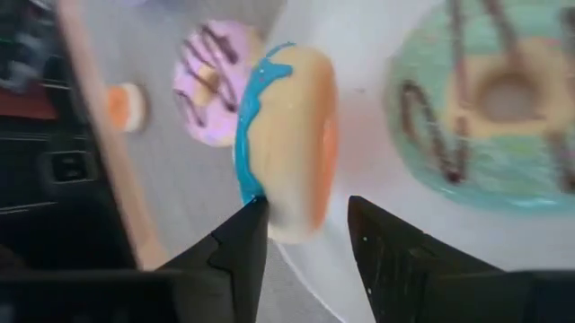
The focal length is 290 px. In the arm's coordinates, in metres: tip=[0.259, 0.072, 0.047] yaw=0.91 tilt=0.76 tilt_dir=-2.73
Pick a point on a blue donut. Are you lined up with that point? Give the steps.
Blue donut: pixel (287, 135)
Going straight down, the gripper lands at: (314, 210)
Error right in the image ≈ -0.001 m
Error up in the image ≈ 0.028 m
Image right, in the arm's axes = (cos(yaw), sin(yaw)) = (cos(0.91), sin(0.91)) = (0.614, 0.790)
Image up, in the arm's axes = (-sin(yaw), cos(yaw)) = (-0.790, 0.614)
Move = error right × image right + error up × image up = -0.001 × (0.614, 0.790) + 0.028 × (-0.790, 0.614) = (-0.023, 0.016) m
Goal = tip + move = (0.259, 0.072) + (-0.023, 0.016) = (0.236, 0.088) m
Distance to move = √((-0.023)² + 0.016²) = 0.028 m
Lined up (within 0.02 m)? 0.028 ≥ 0.02, so no
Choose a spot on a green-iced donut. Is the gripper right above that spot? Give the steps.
Green-iced donut: pixel (490, 107)
Going straight down, the gripper lands at: (314, 210)
Error right in the image ≈ 0.052 m
Error up in the image ≈ 0.038 m
Image right, in the arm's axes = (cos(yaw), sin(yaw)) = (cos(0.91), sin(0.91)) = (0.614, 0.790)
Image up, in the arm's axes = (-sin(yaw), cos(yaw)) = (-0.790, 0.614)
Move = error right × image right + error up × image up = 0.052 × (0.614, 0.790) + 0.038 × (-0.790, 0.614) = (0.002, 0.064) m
Goal = tip + move = (0.259, 0.072) + (0.002, 0.064) = (0.261, 0.136) m
Distance to move = √(0.002² + 0.064²) = 0.064 m
Lined up (within 0.02 m)? 0.064 ≥ 0.02, so no
